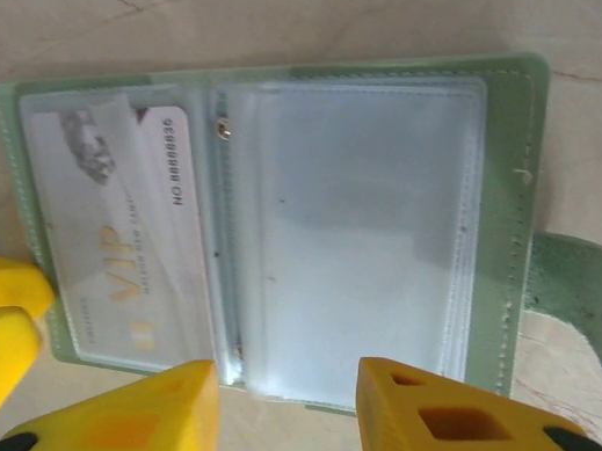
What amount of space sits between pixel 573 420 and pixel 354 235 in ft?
0.260

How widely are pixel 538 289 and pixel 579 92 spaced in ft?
0.156

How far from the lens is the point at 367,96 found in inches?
4.25

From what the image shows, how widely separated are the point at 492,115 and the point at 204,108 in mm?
71

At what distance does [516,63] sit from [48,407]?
0.709 feet

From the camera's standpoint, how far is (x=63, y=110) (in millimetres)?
135

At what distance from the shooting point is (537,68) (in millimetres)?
100

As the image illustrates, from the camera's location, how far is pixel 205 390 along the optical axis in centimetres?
8.1

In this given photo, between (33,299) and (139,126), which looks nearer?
(139,126)

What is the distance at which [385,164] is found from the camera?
11.2cm

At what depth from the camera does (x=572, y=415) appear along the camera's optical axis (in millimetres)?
128

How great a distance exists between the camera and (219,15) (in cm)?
11.9

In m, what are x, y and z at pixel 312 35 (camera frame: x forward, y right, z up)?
(0.114, 0.003, 0.048)

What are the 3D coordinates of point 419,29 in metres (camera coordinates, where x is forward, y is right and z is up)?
(0.107, 0.028, 0.046)

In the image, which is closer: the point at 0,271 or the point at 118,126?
the point at 118,126

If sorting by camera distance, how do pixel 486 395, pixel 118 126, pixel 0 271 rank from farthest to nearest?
pixel 0 271 > pixel 118 126 > pixel 486 395

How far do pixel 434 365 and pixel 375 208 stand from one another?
1.85 inches

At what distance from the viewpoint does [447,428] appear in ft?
0.244

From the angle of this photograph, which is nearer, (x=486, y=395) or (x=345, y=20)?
(x=486, y=395)

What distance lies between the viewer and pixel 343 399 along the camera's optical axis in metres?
0.137

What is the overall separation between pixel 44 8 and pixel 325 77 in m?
0.092

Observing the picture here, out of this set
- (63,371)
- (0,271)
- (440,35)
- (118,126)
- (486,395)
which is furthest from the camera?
(63,371)

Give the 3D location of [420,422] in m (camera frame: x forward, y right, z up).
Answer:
(0.068, 0.017, -0.029)
